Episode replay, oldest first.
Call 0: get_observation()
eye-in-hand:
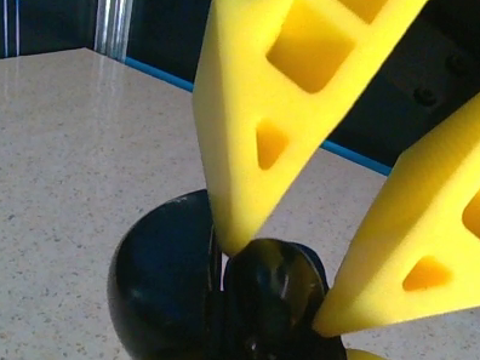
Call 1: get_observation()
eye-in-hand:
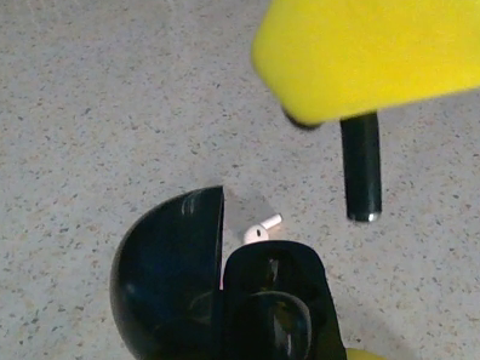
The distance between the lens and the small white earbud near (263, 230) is ten inches.
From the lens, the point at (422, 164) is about twelve inches away.
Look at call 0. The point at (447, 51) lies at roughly four inches from the camera.
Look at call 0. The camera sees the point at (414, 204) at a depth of three inches.
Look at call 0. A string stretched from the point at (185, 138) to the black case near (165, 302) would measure twenty-one inches.
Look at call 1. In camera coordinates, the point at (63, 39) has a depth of eighteen inches.
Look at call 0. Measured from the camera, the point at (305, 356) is three inches away.
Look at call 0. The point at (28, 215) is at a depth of fifteen inches.
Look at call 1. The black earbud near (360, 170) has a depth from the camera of three inches.
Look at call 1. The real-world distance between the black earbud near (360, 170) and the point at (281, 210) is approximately eight inches.
